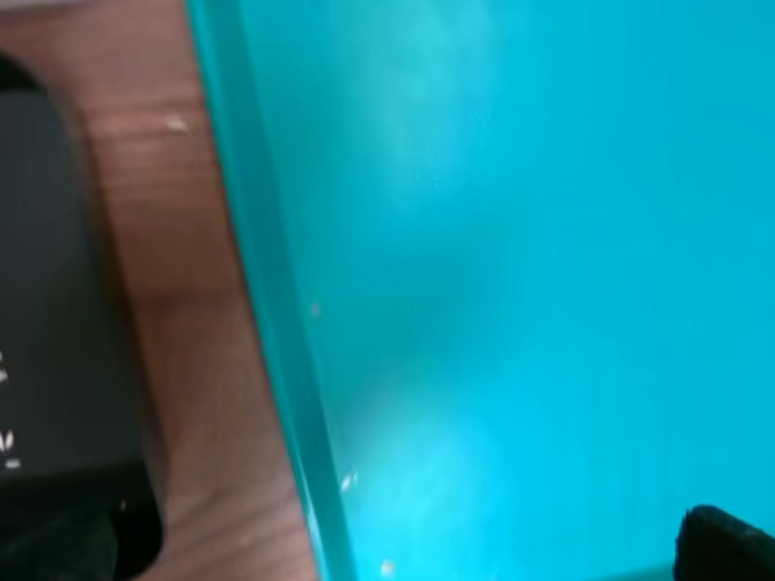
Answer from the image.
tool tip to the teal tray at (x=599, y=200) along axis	0.166 m
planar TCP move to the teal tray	right 0.083 m, up 0.010 m
